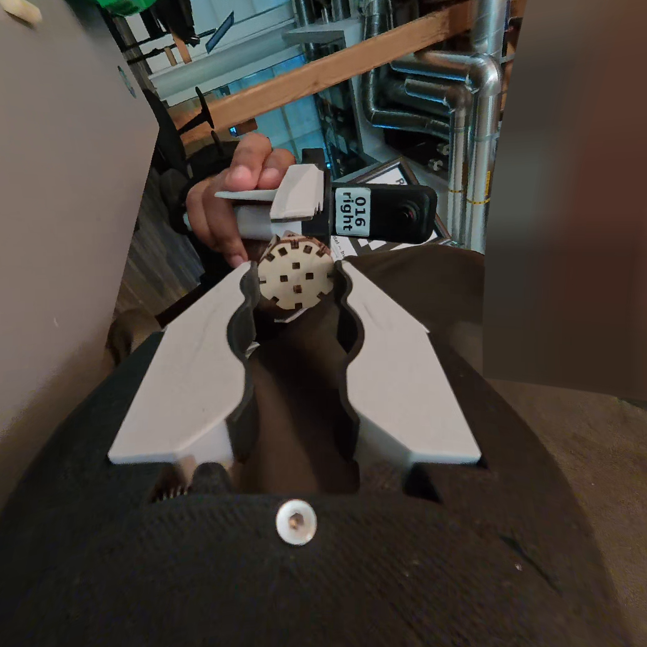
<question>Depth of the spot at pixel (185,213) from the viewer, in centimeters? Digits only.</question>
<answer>24.4</answer>
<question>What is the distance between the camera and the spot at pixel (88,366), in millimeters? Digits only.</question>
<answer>121</answer>
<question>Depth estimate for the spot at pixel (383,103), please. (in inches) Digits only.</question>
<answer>145.4</answer>
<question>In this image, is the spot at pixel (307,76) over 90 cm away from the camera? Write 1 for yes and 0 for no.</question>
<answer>1</answer>
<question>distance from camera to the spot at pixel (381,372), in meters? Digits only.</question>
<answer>0.083</answer>
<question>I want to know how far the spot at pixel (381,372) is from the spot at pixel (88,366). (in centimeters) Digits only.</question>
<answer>10.9</answer>
